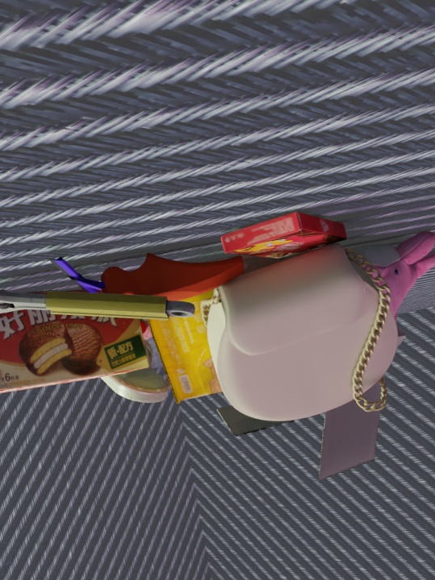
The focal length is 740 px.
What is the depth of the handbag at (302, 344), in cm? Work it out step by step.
Edge pixels: (218, 380), (395, 316)
Actual size ≈ 21.6 cm
Size in pixels = √((395 - 218)² + (380 - 316)²) = 188 px
Depth = focal length · actual size / size in pixels = 740 · 21.6 / 188 = 85.0 cm
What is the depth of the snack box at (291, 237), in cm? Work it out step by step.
Edge pixels: (225, 253), (335, 221)
Actual size ≈ 12.2 cm
Size in pixels = √((335 - 225)² + (253 - 221)²) = 115 px
Depth = focal length · actual size / size in pixels = 740 · 12.2 / 115 = 78.5 cm
